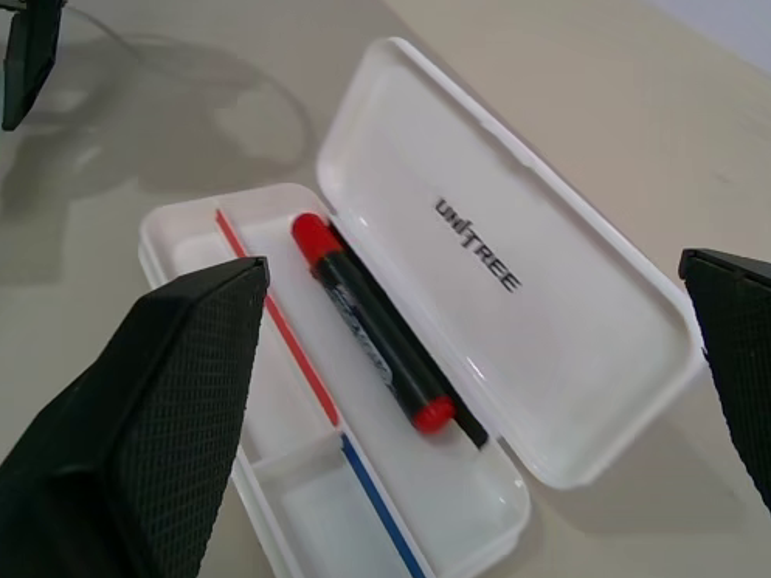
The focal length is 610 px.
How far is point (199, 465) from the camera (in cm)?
7.2
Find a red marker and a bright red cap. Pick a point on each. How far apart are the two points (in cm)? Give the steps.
Red marker: pixel (407, 375), depth ~ 24.9 cm
Bright red cap: pixel (433, 417), depth ~ 24.1 cm
Gap across the image ~ 1.8 cm
Depth gap = 24.9 - 24.1 = 0.8 cm
Total distance = sqrt(gap across the image**2 + depth gap**2) = sqrt(1.8**2 + 0.8**2) = 2.0 cm
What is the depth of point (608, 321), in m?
0.217
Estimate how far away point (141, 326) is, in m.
0.070
